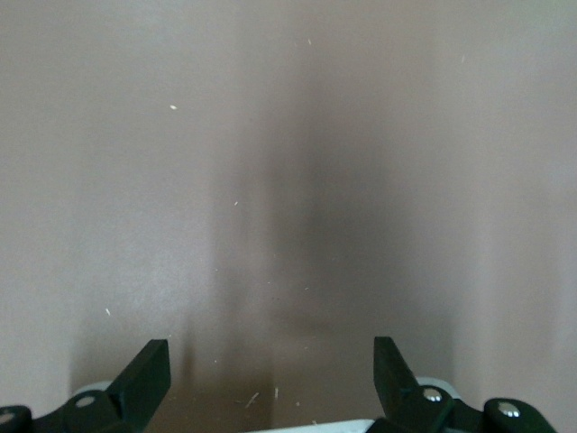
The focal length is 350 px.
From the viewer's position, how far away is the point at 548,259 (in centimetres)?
38.2

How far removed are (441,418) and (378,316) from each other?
0.255 metres

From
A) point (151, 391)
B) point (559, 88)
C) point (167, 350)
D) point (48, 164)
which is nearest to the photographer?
point (151, 391)

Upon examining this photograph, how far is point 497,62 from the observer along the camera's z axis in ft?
1.260

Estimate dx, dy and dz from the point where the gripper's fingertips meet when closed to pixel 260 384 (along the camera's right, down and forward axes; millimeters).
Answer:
(-18, 88, 155)

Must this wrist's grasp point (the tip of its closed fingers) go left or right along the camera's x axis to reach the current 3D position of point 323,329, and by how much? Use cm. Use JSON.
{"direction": "right", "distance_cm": 4.1}

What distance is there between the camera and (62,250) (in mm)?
295

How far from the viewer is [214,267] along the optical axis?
31.8cm

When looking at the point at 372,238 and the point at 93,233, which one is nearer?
the point at 93,233

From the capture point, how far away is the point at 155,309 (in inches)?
12.06

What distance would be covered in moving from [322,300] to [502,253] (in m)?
0.205

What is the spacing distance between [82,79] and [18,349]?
23.5cm

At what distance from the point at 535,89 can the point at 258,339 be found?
406mm

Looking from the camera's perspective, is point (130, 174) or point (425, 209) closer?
point (130, 174)

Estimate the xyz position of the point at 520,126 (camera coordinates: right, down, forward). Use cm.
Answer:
(25.5, -10.4, 38.5)

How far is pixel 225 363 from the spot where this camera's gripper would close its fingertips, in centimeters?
17.2

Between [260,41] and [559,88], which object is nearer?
[260,41]

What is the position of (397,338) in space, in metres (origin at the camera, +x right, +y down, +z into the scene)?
(0.105, 0.117, 0.346)

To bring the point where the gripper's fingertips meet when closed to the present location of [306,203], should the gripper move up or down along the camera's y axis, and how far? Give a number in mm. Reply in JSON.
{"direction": "up", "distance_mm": 79}

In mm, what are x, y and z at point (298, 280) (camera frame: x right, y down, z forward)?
(7, 56, 331)

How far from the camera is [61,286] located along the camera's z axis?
0.294 meters

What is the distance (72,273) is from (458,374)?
38.0cm

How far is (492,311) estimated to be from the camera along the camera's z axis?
14.43 inches

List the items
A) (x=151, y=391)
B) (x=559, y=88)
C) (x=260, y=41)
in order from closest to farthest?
(x=151, y=391), (x=260, y=41), (x=559, y=88)

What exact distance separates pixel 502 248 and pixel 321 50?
282 mm

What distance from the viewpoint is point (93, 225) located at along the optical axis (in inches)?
11.85

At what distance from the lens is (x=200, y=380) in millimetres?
310
